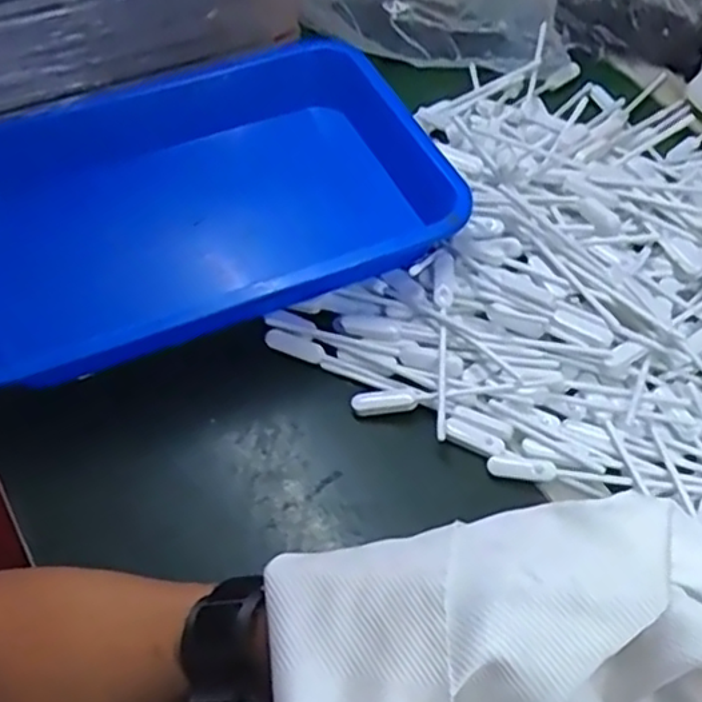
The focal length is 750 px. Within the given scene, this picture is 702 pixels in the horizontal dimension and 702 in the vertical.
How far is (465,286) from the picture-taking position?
563 millimetres

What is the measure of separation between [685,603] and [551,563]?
0.194 ft

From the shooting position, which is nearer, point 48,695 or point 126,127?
point 48,695

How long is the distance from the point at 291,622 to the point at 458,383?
0.256 m

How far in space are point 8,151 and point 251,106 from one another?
0.197 m

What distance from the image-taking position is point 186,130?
679 millimetres

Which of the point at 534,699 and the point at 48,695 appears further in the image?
the point at 48,695

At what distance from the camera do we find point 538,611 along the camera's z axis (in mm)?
281

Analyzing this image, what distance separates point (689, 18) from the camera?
31.93 inches

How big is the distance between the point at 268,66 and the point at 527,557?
0.511 m

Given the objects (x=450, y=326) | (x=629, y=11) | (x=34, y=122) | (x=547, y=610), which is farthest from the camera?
(x=629, y=11)

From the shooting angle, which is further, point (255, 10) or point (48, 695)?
point (255, 10)

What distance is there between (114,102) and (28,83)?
63mm

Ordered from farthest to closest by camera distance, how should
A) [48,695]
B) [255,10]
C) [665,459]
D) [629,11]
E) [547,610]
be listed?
[629,11] > [255,10] > [665,459] > [48,695] > [547,610]

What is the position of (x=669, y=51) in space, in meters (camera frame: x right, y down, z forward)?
(0.334, -0.307, 0.810)

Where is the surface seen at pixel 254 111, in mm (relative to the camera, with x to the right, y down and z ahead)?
(-80, -202, 692)

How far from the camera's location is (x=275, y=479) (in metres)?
0.490

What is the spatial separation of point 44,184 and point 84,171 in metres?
0.034

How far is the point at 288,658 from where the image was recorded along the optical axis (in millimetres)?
298

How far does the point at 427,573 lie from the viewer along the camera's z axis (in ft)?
0.984

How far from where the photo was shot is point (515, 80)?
2.482 ft

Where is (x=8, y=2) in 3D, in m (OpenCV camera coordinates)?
(-0.243, -0.246, 0.603)

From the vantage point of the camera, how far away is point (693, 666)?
0.897 feet
